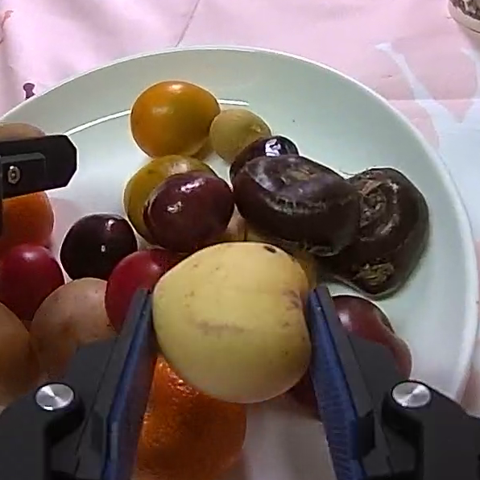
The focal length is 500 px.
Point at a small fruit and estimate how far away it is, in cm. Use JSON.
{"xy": [171, 114], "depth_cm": 22.2}
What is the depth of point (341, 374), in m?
0.088
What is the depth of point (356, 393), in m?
0.082
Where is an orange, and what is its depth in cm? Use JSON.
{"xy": [194, 434], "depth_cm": 12.2}
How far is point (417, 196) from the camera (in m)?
0.169
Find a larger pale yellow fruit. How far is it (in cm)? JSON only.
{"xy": [230, 307], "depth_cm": 11.2}
